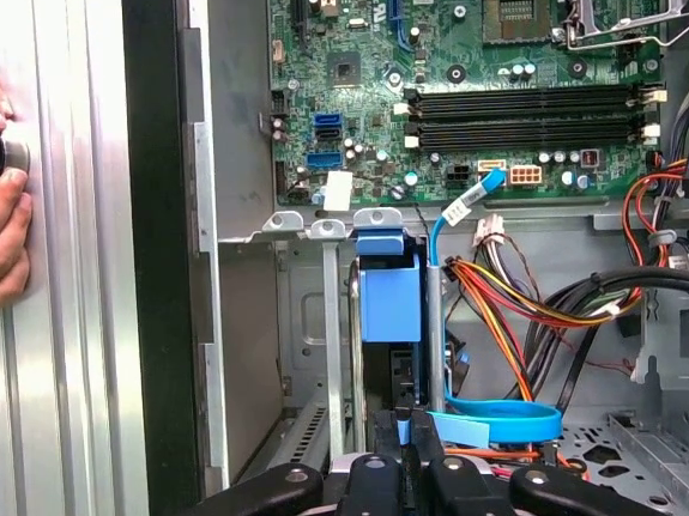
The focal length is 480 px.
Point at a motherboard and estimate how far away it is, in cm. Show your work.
Location: (425, 74)
Opposite edges: (271, 83), (660, 81)
Size in pixels = √((660 - 271)² + (83 - 81)²) = 389 px
True size ≈ 24.6 cm
Depth = focal length · true size / size in pixels = 480 · 24.6 / 389 = 30.4 cm
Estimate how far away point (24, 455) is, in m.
0.36
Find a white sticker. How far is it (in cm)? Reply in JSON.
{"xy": [340, 181], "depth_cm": 25.8}
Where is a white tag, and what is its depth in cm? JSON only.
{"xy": [458, 211], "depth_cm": 25.8}
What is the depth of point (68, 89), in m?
0.34
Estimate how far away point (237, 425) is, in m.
0.23
